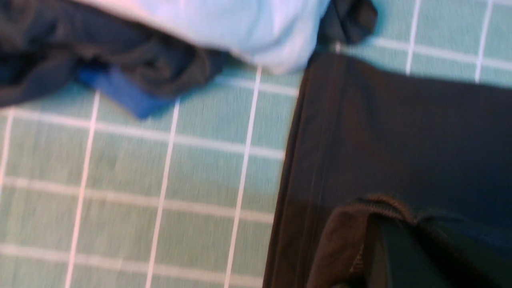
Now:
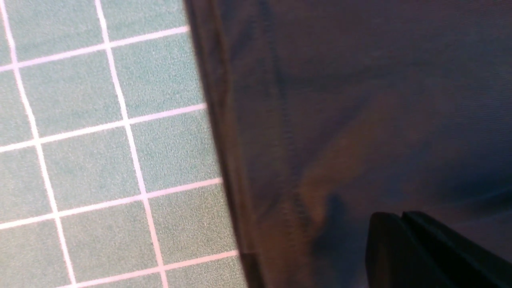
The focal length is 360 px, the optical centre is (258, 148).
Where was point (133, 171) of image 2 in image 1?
out of view
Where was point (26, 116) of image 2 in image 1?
[152, 239]
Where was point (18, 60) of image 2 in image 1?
[164, 195]
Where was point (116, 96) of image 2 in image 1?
[227, 248]
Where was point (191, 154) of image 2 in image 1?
out of view
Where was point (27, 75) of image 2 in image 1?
[166, 209]
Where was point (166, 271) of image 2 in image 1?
out of view
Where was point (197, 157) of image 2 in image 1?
out of view
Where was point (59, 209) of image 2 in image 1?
out of view
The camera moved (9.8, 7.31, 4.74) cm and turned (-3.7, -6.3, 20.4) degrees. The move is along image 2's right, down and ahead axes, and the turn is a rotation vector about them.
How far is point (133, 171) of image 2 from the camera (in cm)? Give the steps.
Same point in image 1: out of view, so can't triangulate
Depth by eye: about 18.7 cm
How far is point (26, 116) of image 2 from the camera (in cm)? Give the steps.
Same point in image 1: (152, 239)
Lens distortion: small
With the camera's turn undone = (152, 239) rotated by (3.7, 6.3, -20.4) degrees = (227, 237)
Parallax in x = 227 - 26 = 201 px
Pixels from centre = 227 - 258 = -31 px
Depth = (focal length * move right - pixels from centre * move ahead) / parallax = (360 * 9.8 - (-31) * 4.74) / 201 = (3528 - (-146.94)) / 201 = 3674.94 / 201 = 18.3 cm
